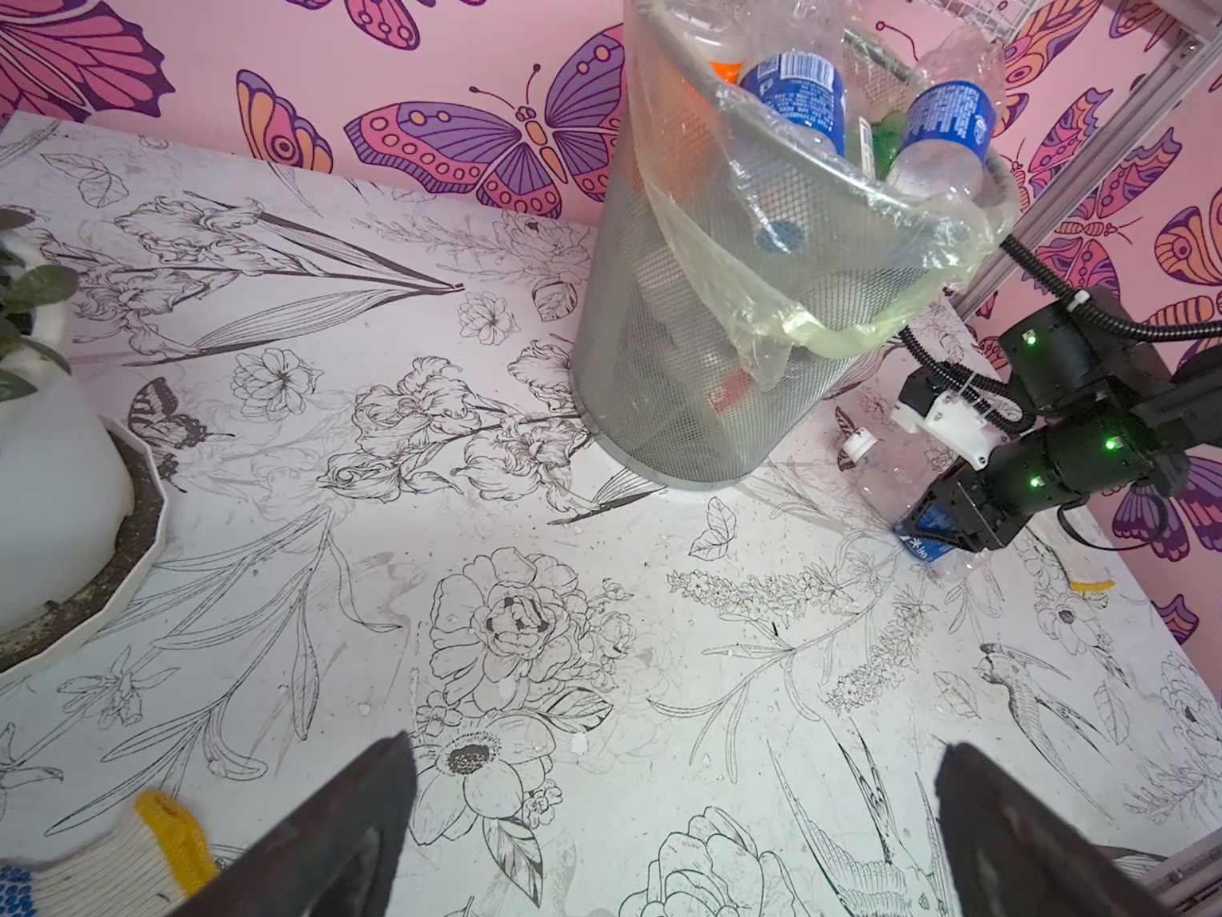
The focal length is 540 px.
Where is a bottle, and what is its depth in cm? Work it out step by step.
Position in the image: (960, 77)
Edge pixels: (912, 103), (994, 124)
Size in pixels = sqrt((994 - 912)^2 + (124 - 103)^2) = 85 px
Physical size: about 5.1 cm
Distance from the camera = focal length * physical size / size in pixels = 540 * 5.1 / 85 = 32.4 cm
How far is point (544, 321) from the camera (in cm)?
53.2
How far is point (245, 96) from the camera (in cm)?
48.5
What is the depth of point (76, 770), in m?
0.260
